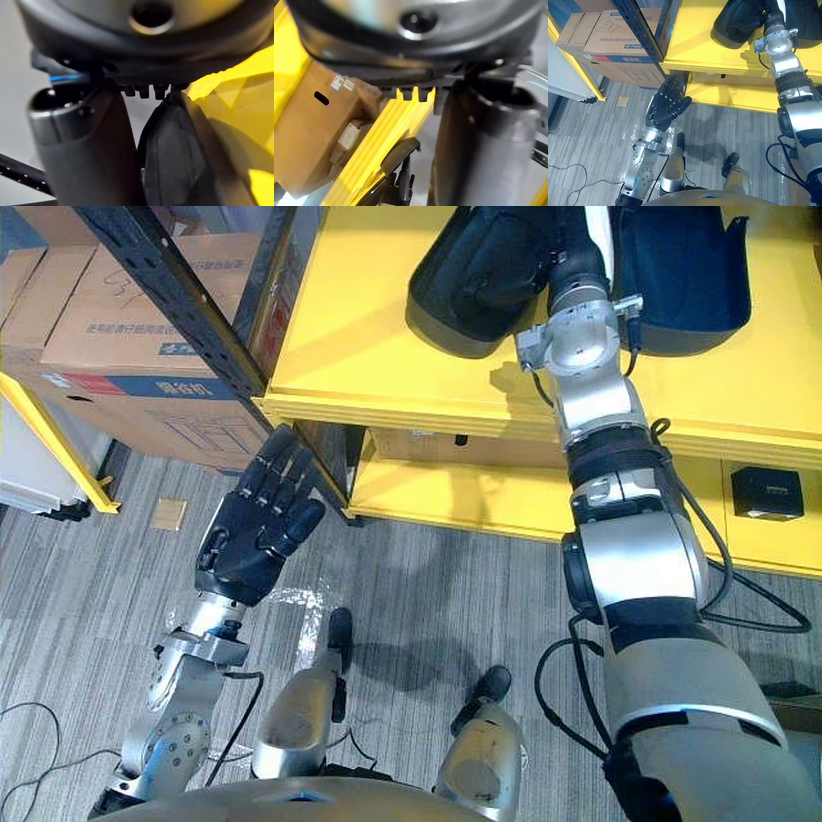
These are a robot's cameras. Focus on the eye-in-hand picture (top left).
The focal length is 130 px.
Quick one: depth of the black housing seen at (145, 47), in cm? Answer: About 5.7 cm
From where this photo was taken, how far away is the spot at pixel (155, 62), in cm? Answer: About 6.3 cm
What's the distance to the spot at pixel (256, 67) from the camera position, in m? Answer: About 0.103 m
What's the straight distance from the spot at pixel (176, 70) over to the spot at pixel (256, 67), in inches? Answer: About 3.2 in
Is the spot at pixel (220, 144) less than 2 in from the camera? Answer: Nope
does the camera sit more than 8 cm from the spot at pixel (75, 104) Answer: Nope
